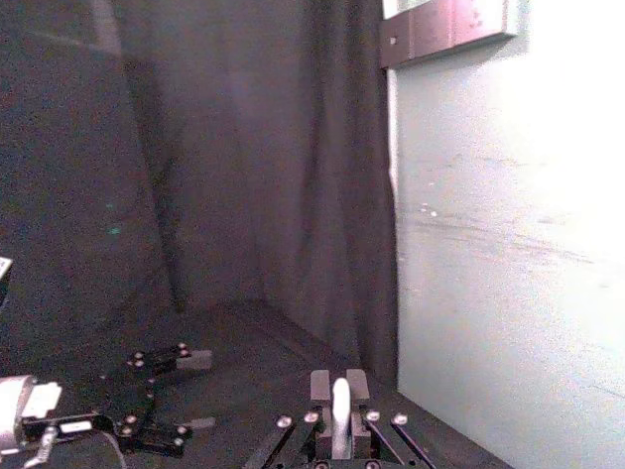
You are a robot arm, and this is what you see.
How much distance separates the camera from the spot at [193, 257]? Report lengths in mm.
814 mm
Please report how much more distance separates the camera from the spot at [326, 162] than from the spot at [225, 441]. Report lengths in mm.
381 mm
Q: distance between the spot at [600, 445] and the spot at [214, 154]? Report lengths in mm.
823 mm
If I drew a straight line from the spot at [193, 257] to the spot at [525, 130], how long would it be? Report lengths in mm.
652 mm
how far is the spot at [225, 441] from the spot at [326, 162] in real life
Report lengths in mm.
565 mm
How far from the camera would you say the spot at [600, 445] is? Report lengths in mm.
601 mm
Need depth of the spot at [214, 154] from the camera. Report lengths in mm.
776 mm
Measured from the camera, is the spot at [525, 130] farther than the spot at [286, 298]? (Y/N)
N
